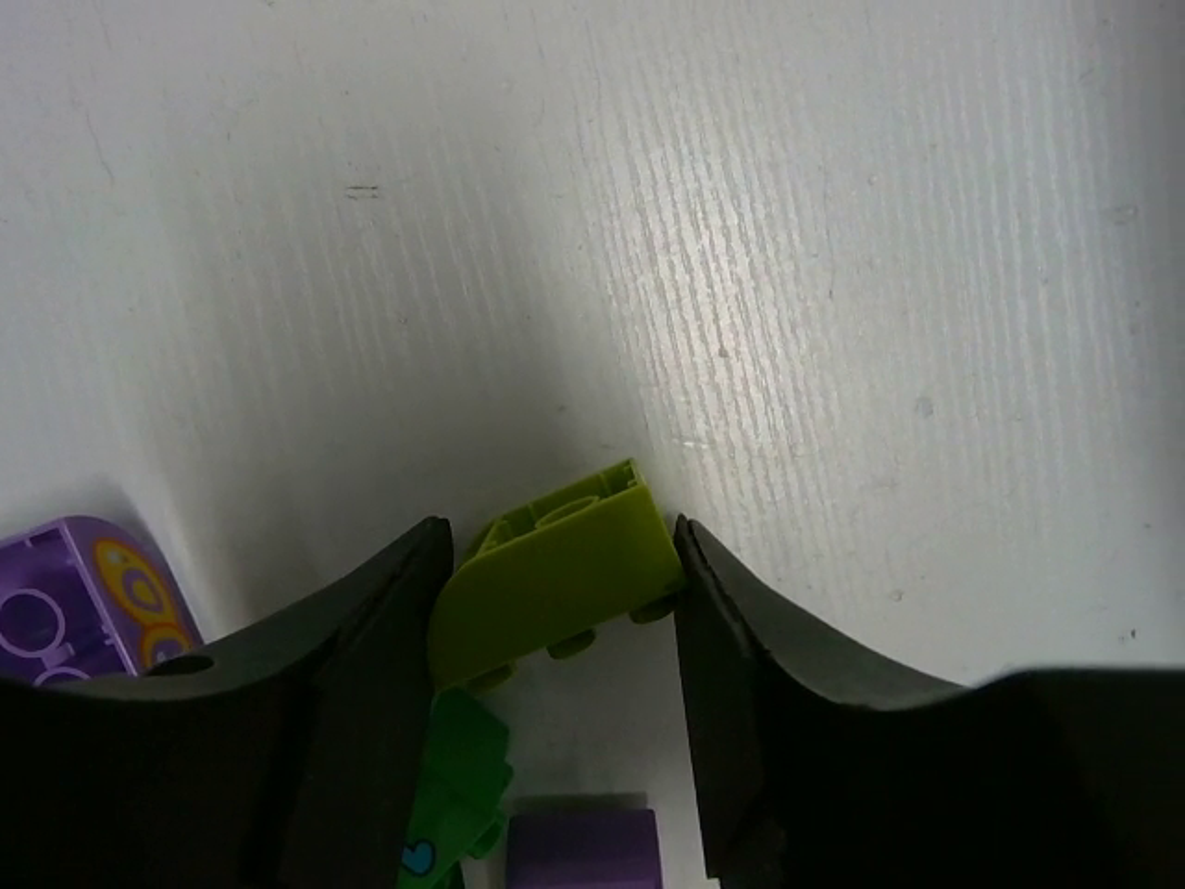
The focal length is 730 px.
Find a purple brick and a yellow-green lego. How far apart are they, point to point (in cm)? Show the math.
Purple brick: at (606, 847), depth ≈ 14.9 cm
Yellow-green lego: at (582, 556), depth ≈ 11.9 cm
Gap in the image plane ≈ 6.5 cm
Depth gap = 14.9 − 11.9 = 3.0 cm
Total distance = √(gap in the image plane² + depth gap²) = √(6.5² + 3.0²) = 7.2 cm
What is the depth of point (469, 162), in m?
0.14
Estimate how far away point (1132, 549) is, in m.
0.15
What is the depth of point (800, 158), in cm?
14.2
